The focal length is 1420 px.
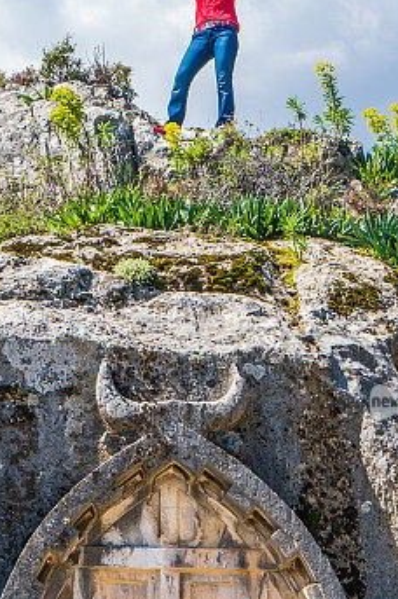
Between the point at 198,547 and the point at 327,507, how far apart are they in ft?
2.82

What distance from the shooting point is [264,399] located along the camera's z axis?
28.3 feet

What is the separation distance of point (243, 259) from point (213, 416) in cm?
177

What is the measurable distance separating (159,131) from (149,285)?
6.92 meters

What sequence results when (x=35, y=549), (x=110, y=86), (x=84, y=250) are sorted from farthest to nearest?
(x=110, y=86)
(x=84, y=250)
(x=35, y=549)

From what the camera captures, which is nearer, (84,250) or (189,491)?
(189,491)

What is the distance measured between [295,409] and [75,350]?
4.54ft

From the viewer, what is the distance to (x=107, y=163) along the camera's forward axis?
13.8m

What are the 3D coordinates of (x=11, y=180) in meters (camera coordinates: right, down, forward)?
(-1.97, -1.24, 15.02)

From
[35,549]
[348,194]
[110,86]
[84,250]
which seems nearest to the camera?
[35,549]

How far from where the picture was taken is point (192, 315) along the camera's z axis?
9102mm

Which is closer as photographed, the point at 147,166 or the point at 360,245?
the point at 360,245

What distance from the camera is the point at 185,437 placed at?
26.7 feet

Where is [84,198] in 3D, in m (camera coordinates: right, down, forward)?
(-0.94, -0.83, 11.78)

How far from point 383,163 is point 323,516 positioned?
23.1ft

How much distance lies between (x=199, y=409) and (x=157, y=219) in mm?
2590

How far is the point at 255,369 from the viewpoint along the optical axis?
8.67 m

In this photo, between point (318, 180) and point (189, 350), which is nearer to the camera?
point (189, 350)

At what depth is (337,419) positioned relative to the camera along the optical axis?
8.65m

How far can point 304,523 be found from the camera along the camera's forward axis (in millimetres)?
8382

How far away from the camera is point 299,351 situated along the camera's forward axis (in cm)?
878

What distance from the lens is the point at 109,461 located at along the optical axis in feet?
26.3

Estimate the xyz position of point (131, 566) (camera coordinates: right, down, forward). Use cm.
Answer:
(-38, 152, 801)
